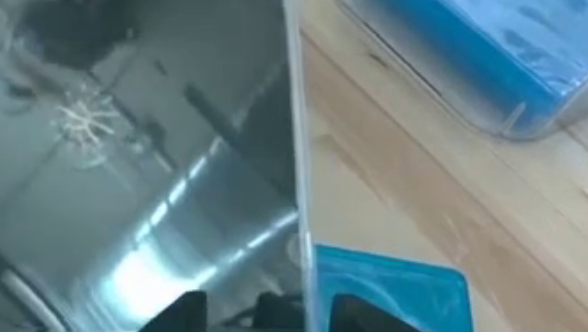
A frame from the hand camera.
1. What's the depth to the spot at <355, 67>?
About 0.303 metres
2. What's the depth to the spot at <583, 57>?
About 0.292 metres
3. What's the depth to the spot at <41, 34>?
About 0.157 metres
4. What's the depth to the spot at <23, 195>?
About 0.145 metres
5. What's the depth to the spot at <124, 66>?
About 0.155 metres
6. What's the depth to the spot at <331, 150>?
About 0.262 metres
